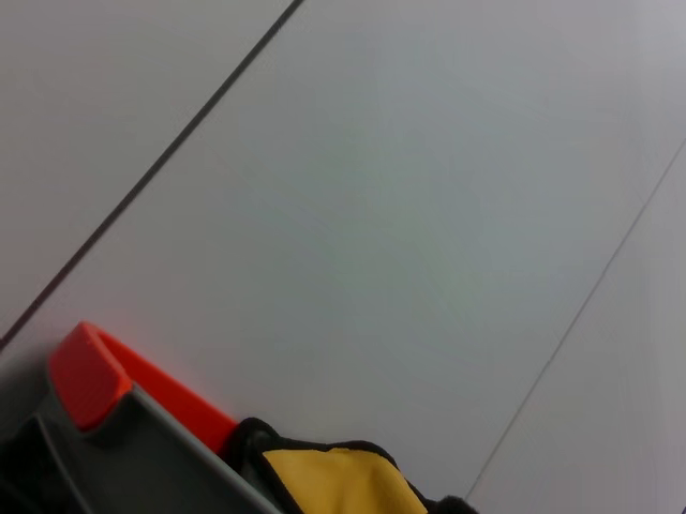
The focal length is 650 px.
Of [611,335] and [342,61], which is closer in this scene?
[342,61]

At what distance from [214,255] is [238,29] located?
0.442 feet

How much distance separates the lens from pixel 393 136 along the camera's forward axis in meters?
0.466

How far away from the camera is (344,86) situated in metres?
0.436

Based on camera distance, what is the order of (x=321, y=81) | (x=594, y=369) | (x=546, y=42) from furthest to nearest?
(x=594, y=369), (x=546, y=42), (x=321, y=81)

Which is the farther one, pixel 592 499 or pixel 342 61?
pixel 592 499

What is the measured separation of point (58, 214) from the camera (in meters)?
0.342

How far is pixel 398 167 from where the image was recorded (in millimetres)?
472

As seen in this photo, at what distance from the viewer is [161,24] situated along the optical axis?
1.187 feet

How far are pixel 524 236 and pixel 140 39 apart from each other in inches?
13.99

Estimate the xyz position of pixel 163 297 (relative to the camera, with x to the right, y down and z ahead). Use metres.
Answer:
(-0.100, 0.022, 0.380)

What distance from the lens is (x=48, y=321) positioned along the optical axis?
346 millimetres

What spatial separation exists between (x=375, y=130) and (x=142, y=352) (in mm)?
215

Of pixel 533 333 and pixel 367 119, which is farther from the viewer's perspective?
pixel 533 333

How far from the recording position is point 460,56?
19.46 inches

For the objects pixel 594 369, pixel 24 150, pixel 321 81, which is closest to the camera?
pixel 24 150

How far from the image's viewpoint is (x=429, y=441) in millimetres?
529

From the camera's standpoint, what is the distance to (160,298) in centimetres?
37.9

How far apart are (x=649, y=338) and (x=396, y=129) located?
1.395 ft

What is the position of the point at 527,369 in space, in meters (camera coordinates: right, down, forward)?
(0.174, 0.100, 0.594)

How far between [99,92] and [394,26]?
0.210 metres

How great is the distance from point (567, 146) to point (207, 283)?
14.22 inches

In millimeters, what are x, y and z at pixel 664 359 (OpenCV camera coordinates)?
(366, 111, 736)
